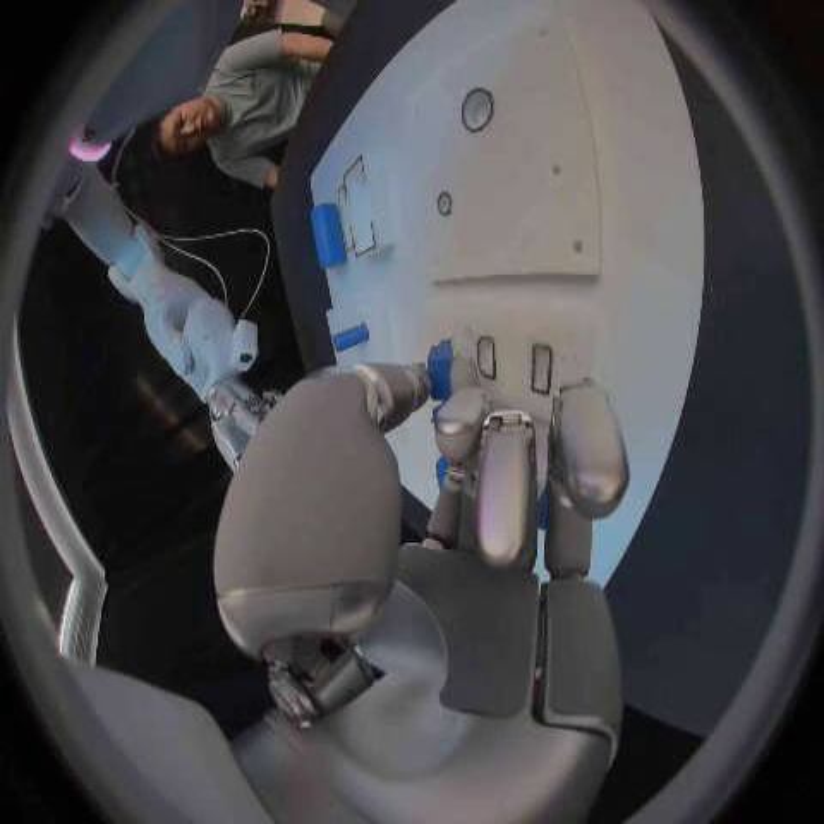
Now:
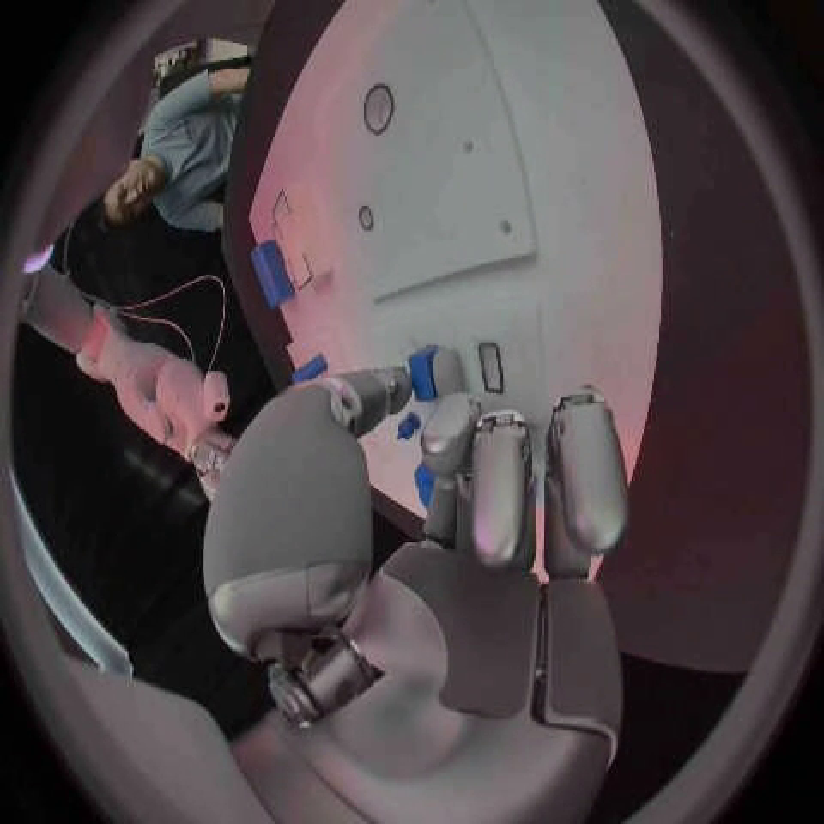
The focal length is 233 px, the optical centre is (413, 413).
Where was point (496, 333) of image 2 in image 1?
[552, 338]
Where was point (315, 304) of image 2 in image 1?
[367, 275]
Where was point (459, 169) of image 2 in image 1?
[543, 185]
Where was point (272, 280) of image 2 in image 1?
[326, 242]
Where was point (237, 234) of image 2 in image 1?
[291, 194]
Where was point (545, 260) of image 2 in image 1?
[604, 283]
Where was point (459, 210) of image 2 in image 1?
[537, 220]
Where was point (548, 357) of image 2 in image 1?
[593, 372]
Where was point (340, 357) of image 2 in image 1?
[384, 332]
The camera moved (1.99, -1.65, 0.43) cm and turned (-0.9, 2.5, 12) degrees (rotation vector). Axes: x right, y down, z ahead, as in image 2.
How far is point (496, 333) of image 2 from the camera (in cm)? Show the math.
Same point in image 1: (552, 338)
Lens distortion: too large to triangulate
Depth by eye ≈ 10.5 cm
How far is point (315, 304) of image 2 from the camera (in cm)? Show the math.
Same point in image 1: (367, 275)
Lens distortion: too large to triangulate
Depth by eye ≈ 21.8 cm
